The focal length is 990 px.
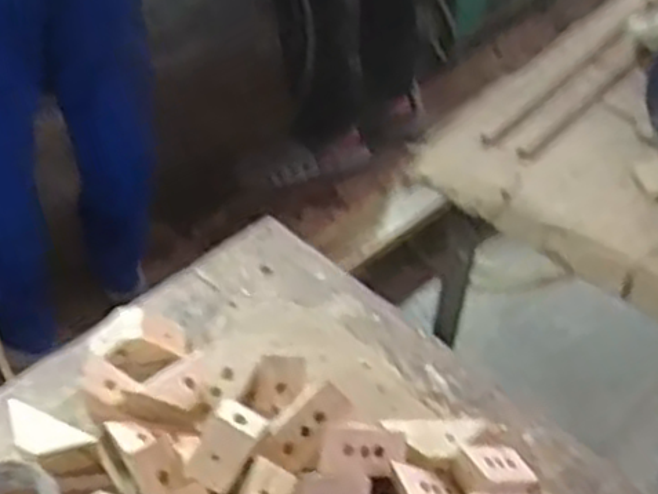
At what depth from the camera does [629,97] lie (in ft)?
3.87

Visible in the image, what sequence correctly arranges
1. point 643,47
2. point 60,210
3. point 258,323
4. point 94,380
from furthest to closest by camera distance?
1. point 60,210
2. point 643,47
3. point 258,323
4. point 94,380

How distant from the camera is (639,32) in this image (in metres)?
1.28

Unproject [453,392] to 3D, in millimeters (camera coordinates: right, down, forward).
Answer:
(104, 124, 844)

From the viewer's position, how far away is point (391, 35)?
2.11 metres

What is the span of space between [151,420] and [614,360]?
4.407 feet

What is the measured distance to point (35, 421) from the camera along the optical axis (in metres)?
0.75

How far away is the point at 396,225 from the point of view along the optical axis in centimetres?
211.3

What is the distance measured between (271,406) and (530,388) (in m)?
1.41

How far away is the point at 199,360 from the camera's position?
805 millimetres

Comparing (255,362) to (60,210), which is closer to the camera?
(255,362)

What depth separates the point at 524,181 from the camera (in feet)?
3.51

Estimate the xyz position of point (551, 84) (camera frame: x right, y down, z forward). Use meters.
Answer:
(0.251, -0.184, 1.185)

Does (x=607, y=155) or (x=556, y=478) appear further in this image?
(x=607, y=155)

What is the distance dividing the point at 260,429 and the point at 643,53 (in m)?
0.75

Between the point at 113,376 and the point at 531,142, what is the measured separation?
21.81 inches

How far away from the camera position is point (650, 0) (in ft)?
4.38

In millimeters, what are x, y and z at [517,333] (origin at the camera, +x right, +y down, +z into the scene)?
(383, 179, 2069)

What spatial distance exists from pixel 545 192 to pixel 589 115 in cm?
16.3

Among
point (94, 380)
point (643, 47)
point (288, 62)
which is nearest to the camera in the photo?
point (94, 380)

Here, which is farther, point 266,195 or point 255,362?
point 266,195

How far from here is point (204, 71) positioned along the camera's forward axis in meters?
2.06

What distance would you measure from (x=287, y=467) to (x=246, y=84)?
1.39m
